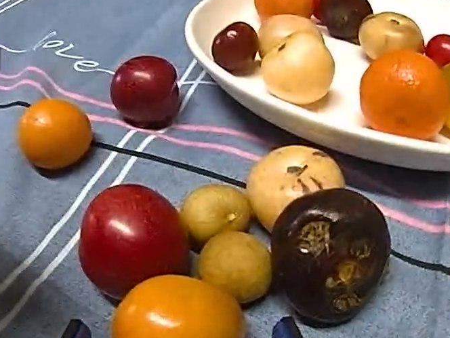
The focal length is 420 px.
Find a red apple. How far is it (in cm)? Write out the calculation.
Pixel: (133, 239)
Edges: (79, 256), (178, 218)
Apparent size = sqrt((178 - 79)^2 + (256 - 218)^2) = 106 px
True size: about 3.7 cm
Distance = focal length * true size / apparent size = 420 * 3.7 / 106 = 14.7 cm
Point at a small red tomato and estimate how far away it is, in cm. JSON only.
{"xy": [446, 49], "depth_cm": 20.9}
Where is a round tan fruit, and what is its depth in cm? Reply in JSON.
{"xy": [390, 31], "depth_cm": 21.9}
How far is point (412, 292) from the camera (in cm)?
14.2
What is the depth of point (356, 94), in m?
0.22
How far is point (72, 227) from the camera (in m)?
0.19
